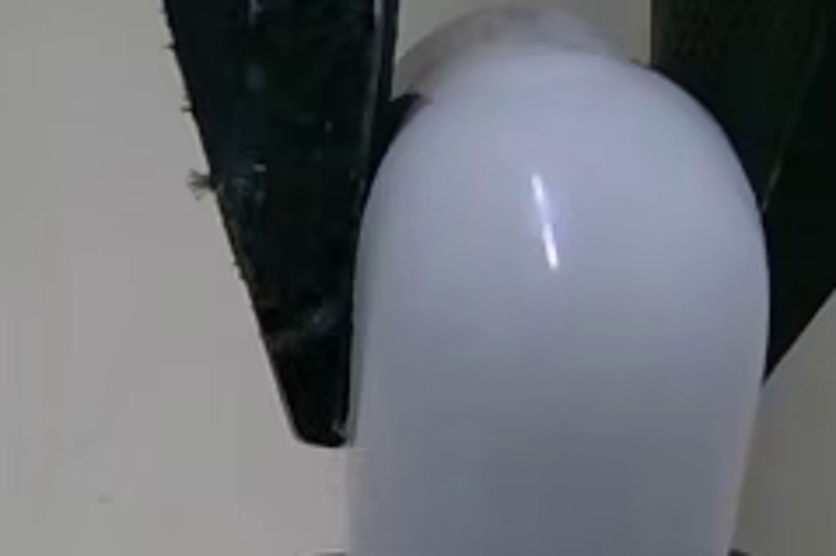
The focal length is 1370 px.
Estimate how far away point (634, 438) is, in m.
0.066
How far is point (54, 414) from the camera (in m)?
0.181
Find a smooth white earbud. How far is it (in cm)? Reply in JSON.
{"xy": [561, 281], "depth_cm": 6.3}
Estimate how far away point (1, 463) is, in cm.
18.0
